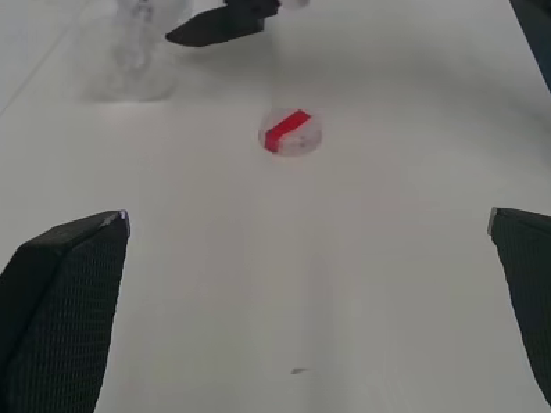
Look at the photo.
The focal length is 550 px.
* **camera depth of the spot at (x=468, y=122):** 0.37 metres.
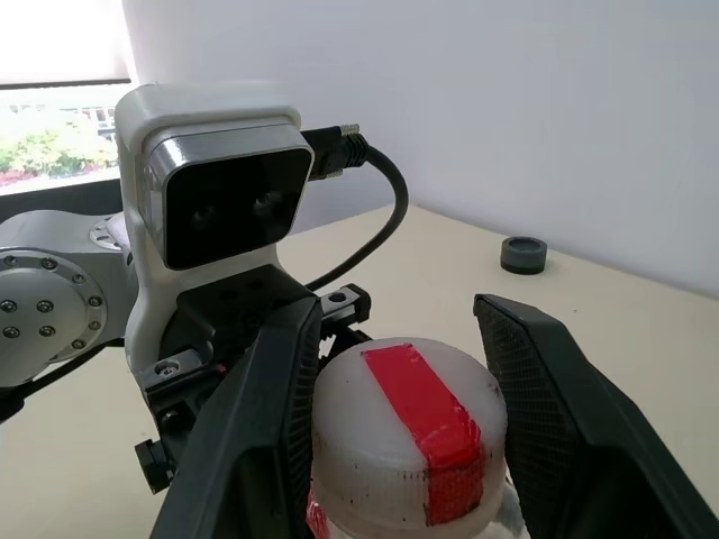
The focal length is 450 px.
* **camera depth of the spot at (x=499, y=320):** 0.09 metres.
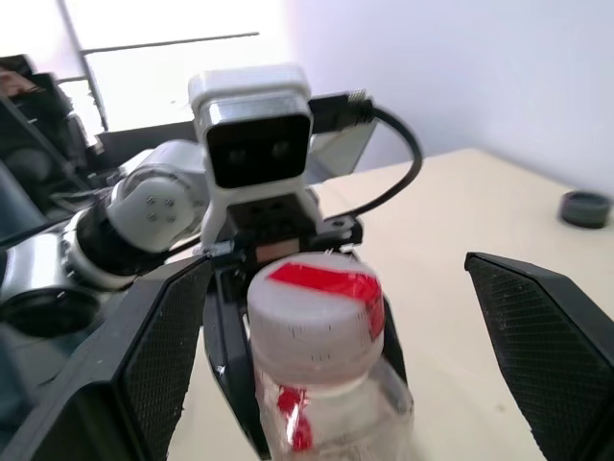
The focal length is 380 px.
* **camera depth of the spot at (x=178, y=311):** 0.08 metres.
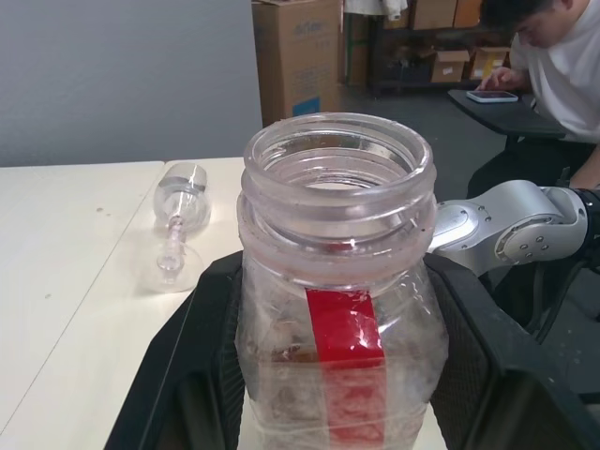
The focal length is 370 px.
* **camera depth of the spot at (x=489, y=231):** 0.26 metres.
